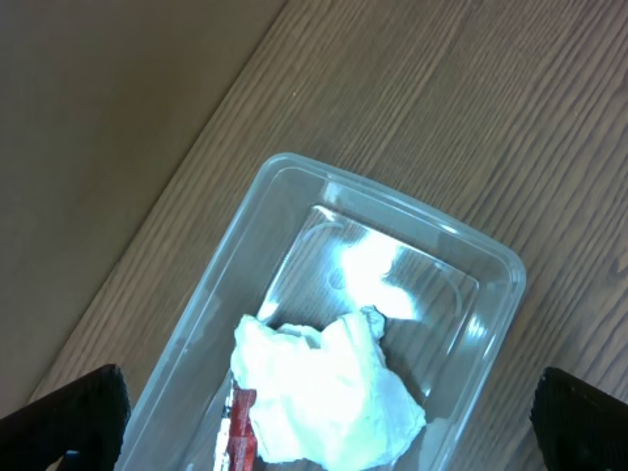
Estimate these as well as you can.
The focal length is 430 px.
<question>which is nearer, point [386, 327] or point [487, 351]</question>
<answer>point [487, 351]</answer>
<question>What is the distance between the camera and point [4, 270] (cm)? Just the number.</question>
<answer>32.8</answer>
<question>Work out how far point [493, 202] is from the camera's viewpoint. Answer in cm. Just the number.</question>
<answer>34.7</answer>
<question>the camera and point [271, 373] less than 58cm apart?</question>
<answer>yes</answer>
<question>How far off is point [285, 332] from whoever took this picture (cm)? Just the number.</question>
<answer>34.0</answer>
